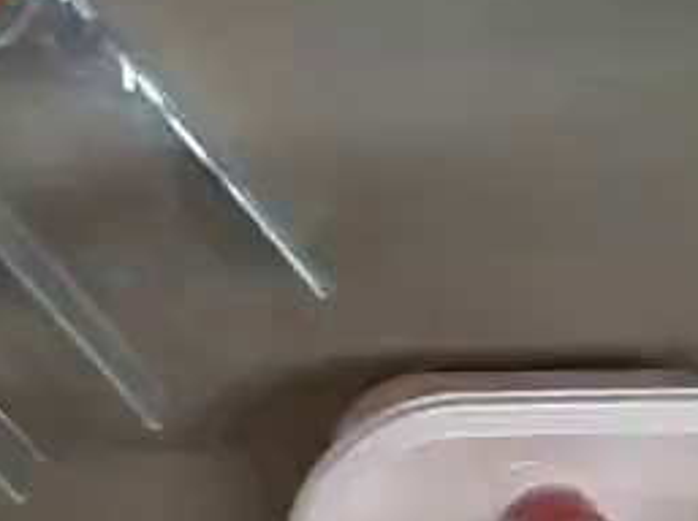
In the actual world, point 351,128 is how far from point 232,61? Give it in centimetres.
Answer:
The segment joining point 351,128 and point 232,61 has a length of 6.2 cm.
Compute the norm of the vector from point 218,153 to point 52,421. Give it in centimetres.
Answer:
A straight line from point 218,153 to point 52,421 would be 15.2 cm long.
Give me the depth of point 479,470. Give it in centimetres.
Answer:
Point 479,470 has a depth from the camera of 51.5 cm.
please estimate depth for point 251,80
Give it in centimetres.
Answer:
Point 251,80 is at a depth of 48.3 cm.
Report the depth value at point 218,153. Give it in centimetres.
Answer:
The range from the camera to point 218,153 is 48.6 cm.
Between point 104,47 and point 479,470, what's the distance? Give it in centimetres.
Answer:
Measured in 3D, the distance from point 104,47 to point 479,470 is 26.6 cm.
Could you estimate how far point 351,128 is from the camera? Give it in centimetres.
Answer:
The camera is separated from point 351,128 by 49.0 cm.
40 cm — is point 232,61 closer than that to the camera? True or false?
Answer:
False.
